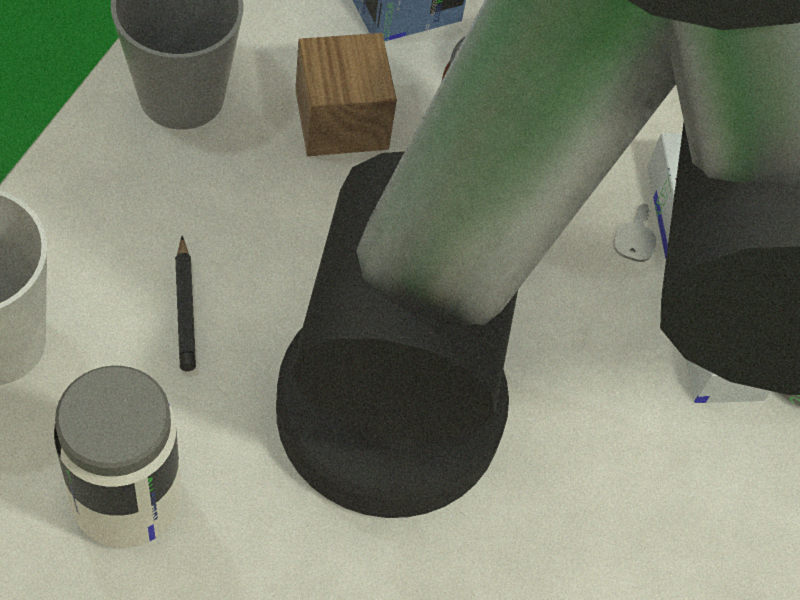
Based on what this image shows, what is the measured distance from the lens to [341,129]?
955 millimetres

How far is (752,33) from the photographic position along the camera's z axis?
1.549 feet

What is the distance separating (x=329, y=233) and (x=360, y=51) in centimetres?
22.3

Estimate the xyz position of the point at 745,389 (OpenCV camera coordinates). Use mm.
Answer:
(215, 56, 900)

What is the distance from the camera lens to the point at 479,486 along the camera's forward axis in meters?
0.87

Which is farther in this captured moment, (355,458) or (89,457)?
(355,458)

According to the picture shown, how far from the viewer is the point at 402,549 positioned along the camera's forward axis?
33.25 inches

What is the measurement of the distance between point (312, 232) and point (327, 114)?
0.08 meters

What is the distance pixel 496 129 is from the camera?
0.57 m

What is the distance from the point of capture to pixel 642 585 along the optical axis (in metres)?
0.85

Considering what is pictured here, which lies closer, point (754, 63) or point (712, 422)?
point (754, 63)

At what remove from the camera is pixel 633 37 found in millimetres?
506

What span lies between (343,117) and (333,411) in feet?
0.82

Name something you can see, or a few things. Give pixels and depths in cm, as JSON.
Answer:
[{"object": "cup", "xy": [179, 77], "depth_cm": 91.5}, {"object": "jar", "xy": [119, 455], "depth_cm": 73.1}]

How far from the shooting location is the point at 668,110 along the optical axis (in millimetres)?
1028

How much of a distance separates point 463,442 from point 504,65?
1.120 ft

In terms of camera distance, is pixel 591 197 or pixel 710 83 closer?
pixel 710 83

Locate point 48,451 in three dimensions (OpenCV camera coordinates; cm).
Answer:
(-20.7, 8.9, 85.3)
